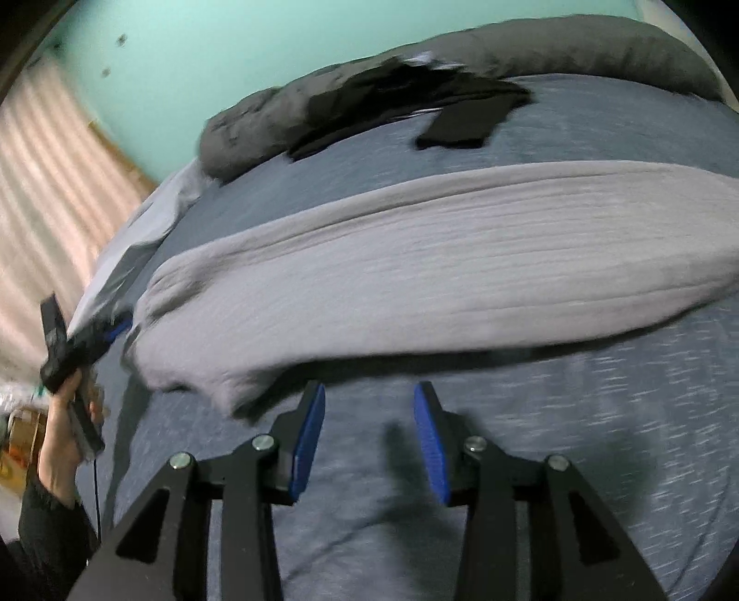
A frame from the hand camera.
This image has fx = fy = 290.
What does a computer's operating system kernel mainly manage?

Hardware resources, such as memory and processor time.

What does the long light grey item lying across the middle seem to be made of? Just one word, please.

Fabric

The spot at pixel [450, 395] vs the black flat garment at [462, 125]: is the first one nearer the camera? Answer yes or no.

yes

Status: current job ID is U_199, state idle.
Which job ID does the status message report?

U_199

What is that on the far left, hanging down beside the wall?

It looks like a pale, pinkish curtain hanging in folds.

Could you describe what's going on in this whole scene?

A bed is seen from a gripper's viewpoint, with a light grey piece of cloth spread across it and darker bedding and clothing towards the back. On the left, someone's hand holds a black device with a cable. Behind the bed is a pale green wall.

